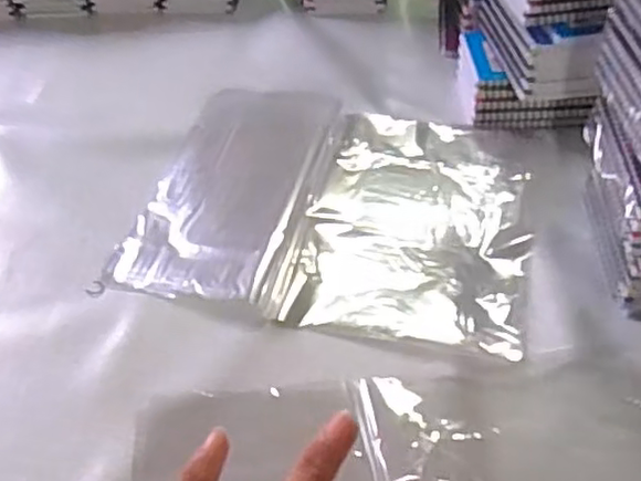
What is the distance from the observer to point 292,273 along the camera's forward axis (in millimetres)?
552

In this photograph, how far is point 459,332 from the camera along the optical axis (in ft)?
1.703

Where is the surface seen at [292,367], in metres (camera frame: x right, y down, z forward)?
(-0.020, 0.089, 0.499)

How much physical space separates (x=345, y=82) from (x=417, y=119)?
85 mm

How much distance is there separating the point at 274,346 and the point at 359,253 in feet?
0.360

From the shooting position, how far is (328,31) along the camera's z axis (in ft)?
2.656

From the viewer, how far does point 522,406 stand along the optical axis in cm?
47.7

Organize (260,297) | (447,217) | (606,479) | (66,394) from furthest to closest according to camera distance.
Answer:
(447,217)
(260,297)
(66,394)
(606,479)

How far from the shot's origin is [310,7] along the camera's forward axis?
829 mm

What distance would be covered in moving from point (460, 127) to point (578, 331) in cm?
24.0

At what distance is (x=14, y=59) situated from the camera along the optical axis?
0.806 meters

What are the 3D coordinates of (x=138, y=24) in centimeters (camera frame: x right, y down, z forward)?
(-22.1, -26.3, 84.8)

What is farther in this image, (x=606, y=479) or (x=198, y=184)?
(x=198, y=184)

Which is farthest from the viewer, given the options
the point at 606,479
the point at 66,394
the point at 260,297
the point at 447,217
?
the point at 447,217

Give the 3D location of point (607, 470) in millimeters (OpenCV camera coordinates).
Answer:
(168, 136, 444)

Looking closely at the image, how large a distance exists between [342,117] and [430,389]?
29.5 centimetres

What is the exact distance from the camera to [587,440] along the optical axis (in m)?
0.457

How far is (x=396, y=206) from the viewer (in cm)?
61.1

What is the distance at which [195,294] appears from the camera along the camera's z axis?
0.541m

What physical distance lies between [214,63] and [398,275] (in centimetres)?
34.9

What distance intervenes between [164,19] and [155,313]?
458mm

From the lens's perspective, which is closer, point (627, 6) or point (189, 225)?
point (627, 6)

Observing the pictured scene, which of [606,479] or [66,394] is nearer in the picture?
[606,479]
